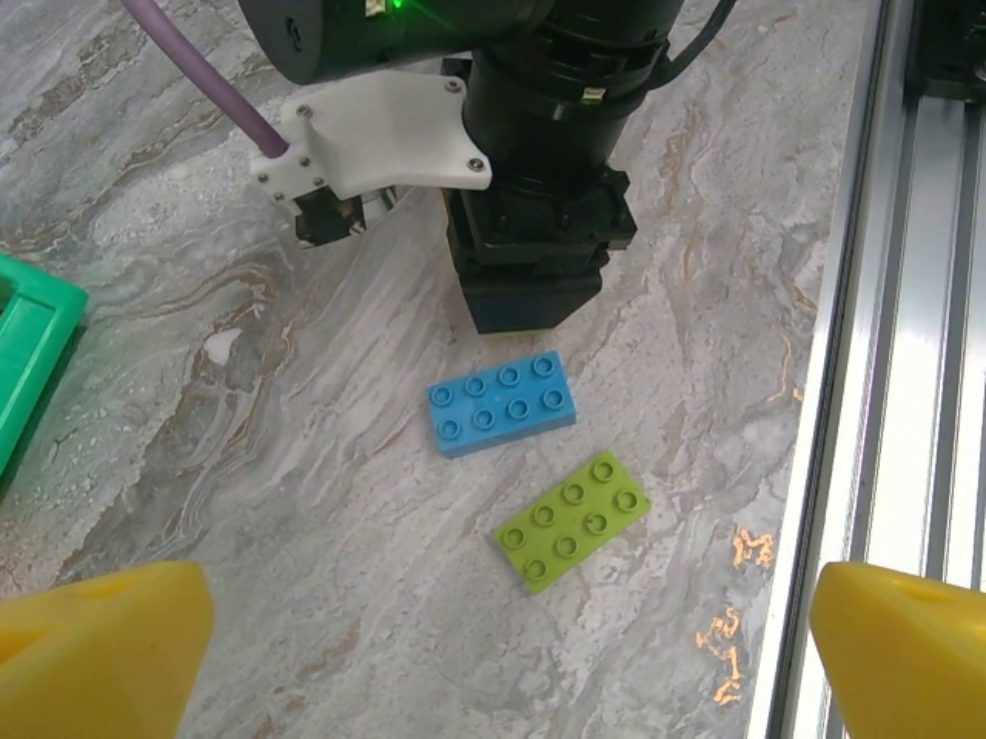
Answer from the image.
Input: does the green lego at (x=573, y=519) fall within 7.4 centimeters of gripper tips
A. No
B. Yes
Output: A
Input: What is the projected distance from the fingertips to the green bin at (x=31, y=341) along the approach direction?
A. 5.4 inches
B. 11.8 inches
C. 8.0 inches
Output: C
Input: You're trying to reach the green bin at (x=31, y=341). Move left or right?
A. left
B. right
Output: A
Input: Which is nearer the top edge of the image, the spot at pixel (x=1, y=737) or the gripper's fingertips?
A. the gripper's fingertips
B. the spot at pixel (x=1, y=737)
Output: A
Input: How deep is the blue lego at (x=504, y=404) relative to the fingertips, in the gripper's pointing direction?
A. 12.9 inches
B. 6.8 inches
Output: B
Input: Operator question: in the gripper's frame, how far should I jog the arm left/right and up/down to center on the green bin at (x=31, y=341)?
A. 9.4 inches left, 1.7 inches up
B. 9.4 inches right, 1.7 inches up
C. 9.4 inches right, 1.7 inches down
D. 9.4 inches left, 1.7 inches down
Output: D
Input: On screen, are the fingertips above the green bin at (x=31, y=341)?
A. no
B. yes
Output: A
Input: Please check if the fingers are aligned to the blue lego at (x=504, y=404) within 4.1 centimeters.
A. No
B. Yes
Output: A
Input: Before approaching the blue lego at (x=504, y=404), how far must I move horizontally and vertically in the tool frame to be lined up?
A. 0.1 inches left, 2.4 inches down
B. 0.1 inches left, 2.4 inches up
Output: A
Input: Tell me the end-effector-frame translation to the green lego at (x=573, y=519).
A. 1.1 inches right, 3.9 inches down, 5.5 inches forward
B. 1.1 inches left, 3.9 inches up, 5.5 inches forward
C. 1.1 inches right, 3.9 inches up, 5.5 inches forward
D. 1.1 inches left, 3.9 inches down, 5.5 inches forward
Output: A
